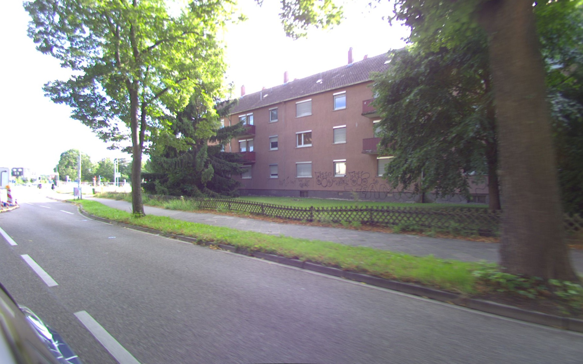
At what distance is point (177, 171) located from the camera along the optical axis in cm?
2452

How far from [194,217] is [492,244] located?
11.8 metres

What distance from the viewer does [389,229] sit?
9020mm

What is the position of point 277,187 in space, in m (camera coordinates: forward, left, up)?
(29.98, 0.99, -0.65)

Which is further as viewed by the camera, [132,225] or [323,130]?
[323,130]

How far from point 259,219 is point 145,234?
14.3ft

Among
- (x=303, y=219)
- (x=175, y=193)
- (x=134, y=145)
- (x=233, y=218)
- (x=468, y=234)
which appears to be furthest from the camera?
(x=175, y=193)

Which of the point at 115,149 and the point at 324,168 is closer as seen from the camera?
the point at 115,149

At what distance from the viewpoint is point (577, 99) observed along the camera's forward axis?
850 centimetres

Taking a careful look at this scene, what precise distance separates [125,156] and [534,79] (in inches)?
541

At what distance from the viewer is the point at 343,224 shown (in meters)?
9.90

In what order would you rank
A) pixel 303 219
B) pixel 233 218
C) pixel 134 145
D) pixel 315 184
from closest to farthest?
pixel 303 219, pixel 134 145, pixel 233 218, pixel 315 184

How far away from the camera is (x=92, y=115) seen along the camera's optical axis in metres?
11.7

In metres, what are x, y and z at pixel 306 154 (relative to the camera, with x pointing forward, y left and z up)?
(27.49, -1.77, 2.37)

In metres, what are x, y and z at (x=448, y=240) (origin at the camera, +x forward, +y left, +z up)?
(7.56, -4.03, -1.44)

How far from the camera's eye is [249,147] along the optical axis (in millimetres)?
33119

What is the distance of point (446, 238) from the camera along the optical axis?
7.68 meters

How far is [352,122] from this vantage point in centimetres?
2433

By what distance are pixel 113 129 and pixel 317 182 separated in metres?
17.1

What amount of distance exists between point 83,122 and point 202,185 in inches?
552

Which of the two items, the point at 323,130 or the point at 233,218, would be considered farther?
the point at 323,130

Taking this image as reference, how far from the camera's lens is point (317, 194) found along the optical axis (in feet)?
87.7

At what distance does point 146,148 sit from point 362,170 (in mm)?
15706
